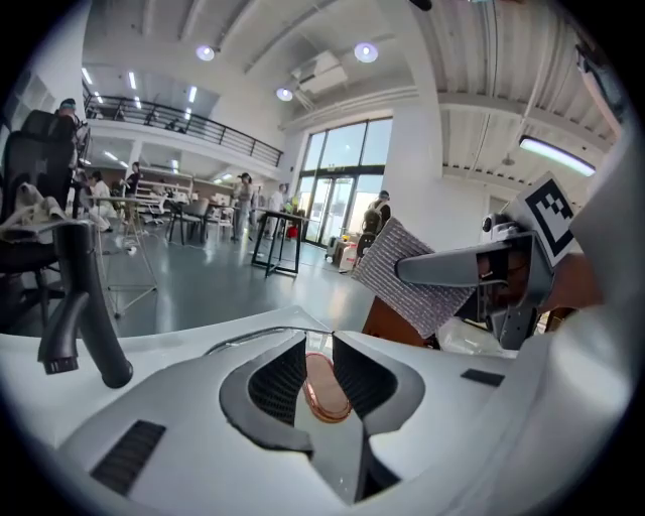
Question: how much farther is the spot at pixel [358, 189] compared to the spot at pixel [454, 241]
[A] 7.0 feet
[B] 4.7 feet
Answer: B

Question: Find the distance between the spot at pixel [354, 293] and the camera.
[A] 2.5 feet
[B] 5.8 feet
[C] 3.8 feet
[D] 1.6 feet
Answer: B

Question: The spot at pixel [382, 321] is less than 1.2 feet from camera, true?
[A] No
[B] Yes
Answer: A

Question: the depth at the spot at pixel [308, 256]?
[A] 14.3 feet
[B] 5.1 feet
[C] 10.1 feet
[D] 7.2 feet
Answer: C

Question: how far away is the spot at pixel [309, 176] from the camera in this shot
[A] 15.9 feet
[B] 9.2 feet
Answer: A

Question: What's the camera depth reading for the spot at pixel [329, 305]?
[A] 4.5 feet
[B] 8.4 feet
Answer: A

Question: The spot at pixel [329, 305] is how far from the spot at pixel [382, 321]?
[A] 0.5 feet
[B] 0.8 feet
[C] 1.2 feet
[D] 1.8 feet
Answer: D

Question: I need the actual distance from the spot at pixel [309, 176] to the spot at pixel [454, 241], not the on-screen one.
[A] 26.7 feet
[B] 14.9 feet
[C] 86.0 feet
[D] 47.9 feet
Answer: B

